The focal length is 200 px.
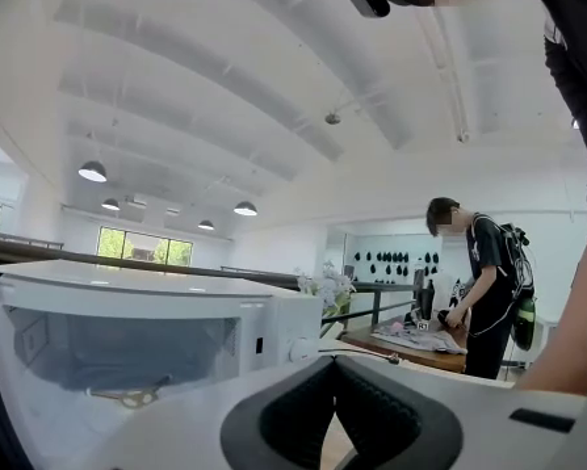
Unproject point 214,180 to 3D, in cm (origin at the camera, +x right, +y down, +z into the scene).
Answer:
(-196.6, -136.5, 492.7)

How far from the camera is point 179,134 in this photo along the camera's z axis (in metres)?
3.599

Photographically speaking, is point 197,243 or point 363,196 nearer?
point 363,196

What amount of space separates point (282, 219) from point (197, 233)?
2.600 m

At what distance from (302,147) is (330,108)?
1145 millimetres

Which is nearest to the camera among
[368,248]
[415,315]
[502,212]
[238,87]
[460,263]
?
[415,315]

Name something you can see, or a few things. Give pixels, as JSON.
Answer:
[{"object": "white microwave", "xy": [137, 336]}, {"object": "person", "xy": [486, 292]}]

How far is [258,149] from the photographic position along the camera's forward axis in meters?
4.097

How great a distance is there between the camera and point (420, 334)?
851 mm

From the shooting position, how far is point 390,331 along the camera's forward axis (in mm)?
938

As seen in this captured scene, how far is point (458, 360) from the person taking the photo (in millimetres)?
535

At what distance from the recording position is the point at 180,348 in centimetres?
36.3

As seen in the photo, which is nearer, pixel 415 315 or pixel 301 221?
pixel 415 315

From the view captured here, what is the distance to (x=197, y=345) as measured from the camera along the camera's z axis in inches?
14.66

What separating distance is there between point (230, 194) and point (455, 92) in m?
5.331

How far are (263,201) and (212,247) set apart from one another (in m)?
2.062

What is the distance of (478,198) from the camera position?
2.200 m

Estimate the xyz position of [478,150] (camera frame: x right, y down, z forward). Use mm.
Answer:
(2833, -1484, 2257)
